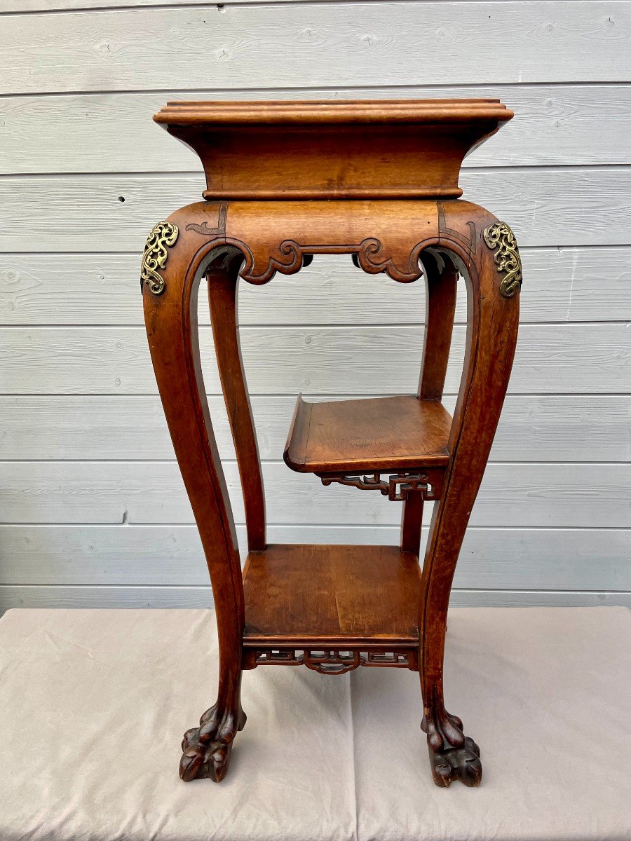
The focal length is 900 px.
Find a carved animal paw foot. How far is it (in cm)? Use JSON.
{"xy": [210, 745], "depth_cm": 128.1}
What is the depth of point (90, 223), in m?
1.611
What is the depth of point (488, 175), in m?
1.571
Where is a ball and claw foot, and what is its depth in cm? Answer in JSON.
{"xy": [451, 751], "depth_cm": 127.0}
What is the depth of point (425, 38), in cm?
151.1
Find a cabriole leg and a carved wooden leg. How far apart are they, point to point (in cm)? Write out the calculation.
Cabriole leg: at (197, 465), depth ~ 116.2 cm
Carved wooden leg: at (465, 480), depth ~ 115.6 cm
Difference in the image plane ~ 34.5 cm
Depth difference = 116.2 - 115.6 = 0.6 cm
Straight-line distance = sqrt(difference in the image plane**2 + depth difference**2) = sqrt(34.5**2 + 0.6**2) = 34.5 cm
